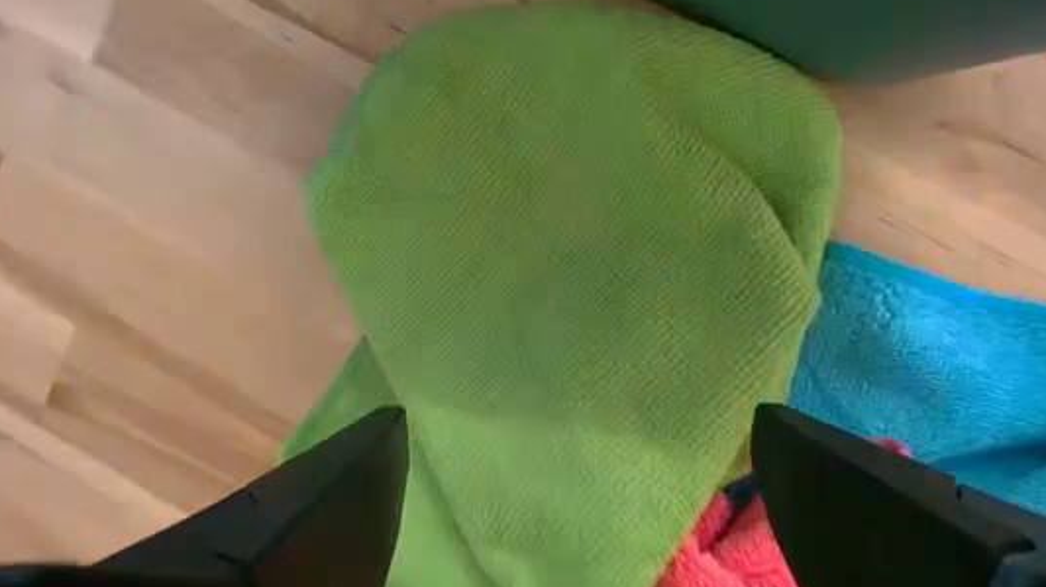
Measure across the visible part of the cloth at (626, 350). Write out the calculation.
Actual size ≈ 11.9 cm
Edge pixels: (363, 328), (793, 365)
Size in the image = √((793 − 363)² + (365 − 328)²) = 432 px
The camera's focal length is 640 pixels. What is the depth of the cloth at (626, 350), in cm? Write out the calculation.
Distance from the camera = focal length × actual size / size in the image = 640 × 11.9 / 432 = 17.6 cm
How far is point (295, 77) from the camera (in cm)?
21.2
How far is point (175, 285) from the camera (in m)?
0.23
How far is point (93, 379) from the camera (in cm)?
23.5
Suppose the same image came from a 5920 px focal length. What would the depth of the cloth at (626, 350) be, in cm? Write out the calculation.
Distance from the camera = focal length × actual size / size in the image = 5920 × 11.9 / 432 = 163.1 cm
